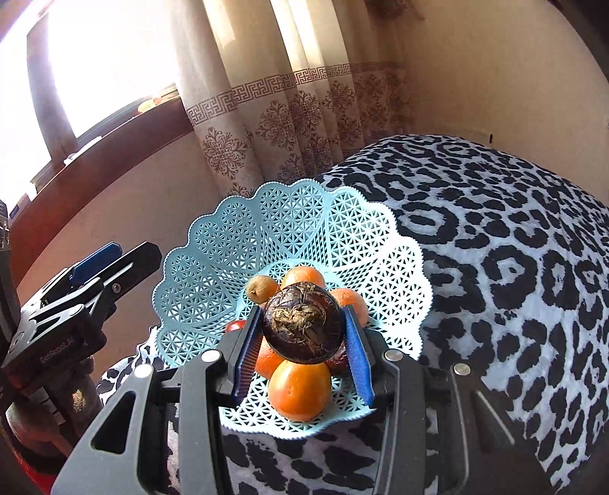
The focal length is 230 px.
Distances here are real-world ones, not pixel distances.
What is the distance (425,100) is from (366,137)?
0.657 metres

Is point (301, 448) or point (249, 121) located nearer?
point (301, 448)

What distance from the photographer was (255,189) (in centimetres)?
58.3

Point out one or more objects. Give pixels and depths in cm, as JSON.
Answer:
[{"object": "basket", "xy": [213, 266], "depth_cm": 22.1}, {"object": "dark fruit", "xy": [303, 324], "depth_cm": 10.3}]

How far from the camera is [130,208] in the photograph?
47.0 cm

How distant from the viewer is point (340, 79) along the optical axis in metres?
0.749

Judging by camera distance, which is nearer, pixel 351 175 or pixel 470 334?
pixel 470 334

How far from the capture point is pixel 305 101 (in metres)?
0.644

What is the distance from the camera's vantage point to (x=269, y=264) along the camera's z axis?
9.45 inches

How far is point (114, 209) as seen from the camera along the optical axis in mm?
437

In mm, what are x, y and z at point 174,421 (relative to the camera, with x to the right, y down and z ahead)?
(-107, 142, 136)

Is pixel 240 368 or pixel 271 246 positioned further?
pixel 271 246

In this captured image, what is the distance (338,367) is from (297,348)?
0.050 meters

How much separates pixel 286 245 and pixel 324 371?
0.469ft

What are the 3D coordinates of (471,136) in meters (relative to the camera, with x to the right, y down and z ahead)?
(1.089, -0.738, 1.087)

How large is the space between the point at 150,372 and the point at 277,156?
630 millimetres

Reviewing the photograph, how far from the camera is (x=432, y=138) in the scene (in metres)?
0.370

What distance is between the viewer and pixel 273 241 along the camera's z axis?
244 millimetres
